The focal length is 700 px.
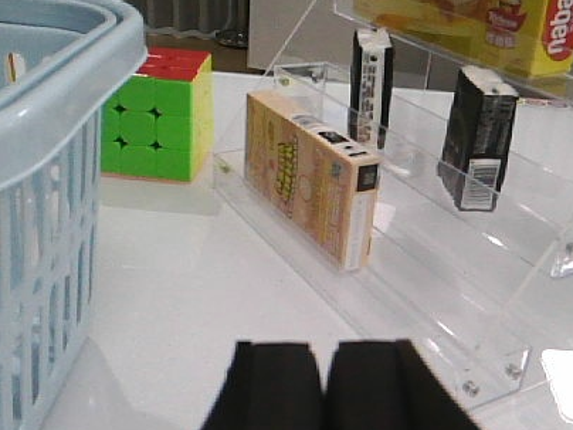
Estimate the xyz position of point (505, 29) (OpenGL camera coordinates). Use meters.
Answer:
(0.136, 0.115, -0.428)

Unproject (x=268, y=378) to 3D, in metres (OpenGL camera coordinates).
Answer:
(-0.003, -0.023, -0.100)

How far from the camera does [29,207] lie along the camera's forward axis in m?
0.265

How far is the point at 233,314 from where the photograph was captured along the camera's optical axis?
44.0 cm

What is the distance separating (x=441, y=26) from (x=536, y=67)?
8.3 cm

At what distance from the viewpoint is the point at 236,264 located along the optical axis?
1.613ft

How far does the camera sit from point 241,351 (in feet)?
0.354

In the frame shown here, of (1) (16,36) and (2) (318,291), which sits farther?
(2) (318,291)

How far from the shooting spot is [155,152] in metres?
0.589

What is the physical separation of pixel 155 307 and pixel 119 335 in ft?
0.109

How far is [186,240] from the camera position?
0.517m

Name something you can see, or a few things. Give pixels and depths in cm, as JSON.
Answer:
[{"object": "tissue", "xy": [480, 139], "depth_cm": 39.2}, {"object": "similar dark pack", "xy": [372, 80], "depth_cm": 47.3}]

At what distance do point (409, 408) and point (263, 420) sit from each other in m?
0.019

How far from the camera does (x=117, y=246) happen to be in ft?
1.652

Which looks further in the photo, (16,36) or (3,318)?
(16,36)

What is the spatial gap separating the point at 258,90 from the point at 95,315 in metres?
0.232

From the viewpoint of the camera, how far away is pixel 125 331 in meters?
0.419

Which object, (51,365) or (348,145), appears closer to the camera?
(51,365)
